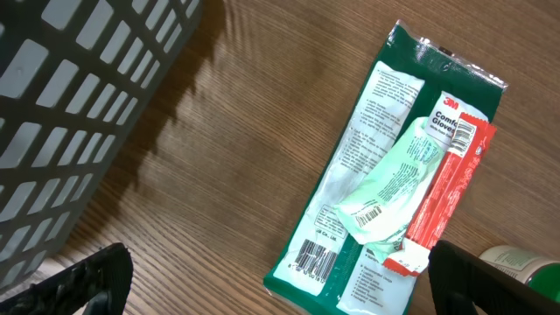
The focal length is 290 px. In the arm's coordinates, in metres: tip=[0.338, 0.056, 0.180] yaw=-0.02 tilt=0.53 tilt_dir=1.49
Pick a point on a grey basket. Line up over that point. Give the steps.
Grey basket: at (90, 51)
Where the gripper would land: (273, 206)
Gap right in the picture ≈ -0.112 m
Gap up in the picture ≈ 0.103 m
Picture right, in the arm's axes = (cos(yaw), sin(yaw)) = (cos(-0.02), sin(-0.02)) = (1.000, -0.020)
Picture up, in the arm's axes = (-sin(yaw), cos(yaw)) = (0.020, 1.000)
Move = gap right · picture right + gap up · picture up = -0.112 · (1.000, -0.020) + 0.103 · (0.020, 1.000) = (-0.110, 0.105) m
Target = tip + move = (0.338, 0.056) + (-0.110, 0.105) = (0.228, 0.161) m
Distance to move = √((-0.110)² + 0.105²) = 0.152 m
Lined up before the move (within 0.02 m)? 0.152 ≥ 0.02, so no
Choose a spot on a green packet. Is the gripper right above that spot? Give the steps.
Green packet: at (329, 276)
Where the gripper would land: (273, 206)
Gap right in the picture ≈ 0.053 m
Gap up in the picture ≈ -0.065 m
Picture right, in the arm's axes = (cos(yaw), sin(yaw)) = (cos(-0.02), sin(-0.02)) = (1.000, -0.020)
Picture up, in the arm's axes = (-sin(yaw), cos(yaw)) = (0.020, 1.000)
Move = gap right · picture right + gap up · picture up = 0.053 · (1.000, -0.020) + (-0.065) · (0.020, 1.000) = (0.052, -0.066) m
Target = tip + move = (0.338, 0.056) + (0.052, -0.066) = (0.390, -0.010) m
Distance to move = √(0.052² + (-0.066)²) = 0.084 m
Lined up (within 0.02 m)? 0.084 ≥ 0.02, so no
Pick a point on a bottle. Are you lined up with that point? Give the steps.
Bottle: at (535, 269)
Where the gripper would land: (273, 206)
Gap right in the picture ≈ 0.218 m
Gap up in the picture ≈ -0.047 m
Picture right, in the arm's axes = (cos(yaw), sin(yaw)) = (cos(-0.02), sin(-0.02)) = (1.000, -0.020)
Picture up, in the arm's axes = (-sin(yaw), cos(yaw)) = (0.020, 1.000)
Move = gap right · picture right + gap up · picture up = 0.218 · (1.000, -0.020) + (-0.047) · (0.020, 1.000) = (0.217, -0.051) m
Target = tip + move = (0.338, 0.056) + (0.217, -0.051) = (0.555, 0.005) m
Distance to move = √(0.217² + (-0.051)²) = 0.223 m
Lined up (within 0.02 m)? 0.223 ≥ 0.02, so no
